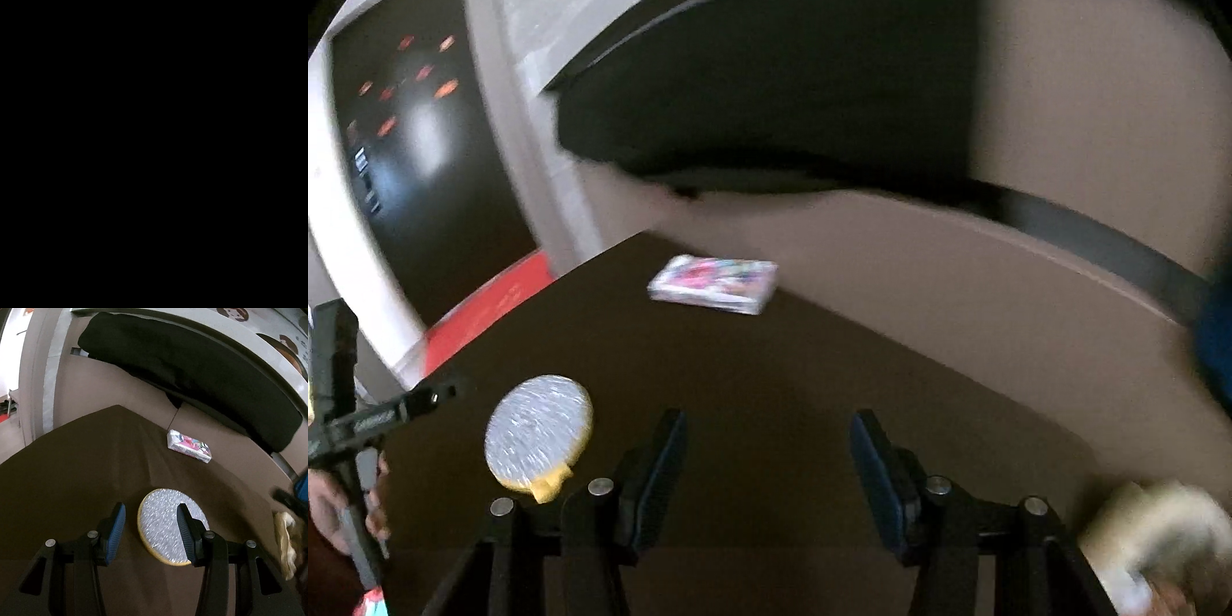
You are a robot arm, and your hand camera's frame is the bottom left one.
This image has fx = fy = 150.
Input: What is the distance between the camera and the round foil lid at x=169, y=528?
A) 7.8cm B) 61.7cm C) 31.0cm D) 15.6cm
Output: D
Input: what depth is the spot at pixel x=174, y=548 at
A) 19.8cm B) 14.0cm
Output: B
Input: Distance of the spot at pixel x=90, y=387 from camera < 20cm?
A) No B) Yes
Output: A
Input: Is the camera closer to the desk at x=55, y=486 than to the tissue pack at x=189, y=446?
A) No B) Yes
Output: B
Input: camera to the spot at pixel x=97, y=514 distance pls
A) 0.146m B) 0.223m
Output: A
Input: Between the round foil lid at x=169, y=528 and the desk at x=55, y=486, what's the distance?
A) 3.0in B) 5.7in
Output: B
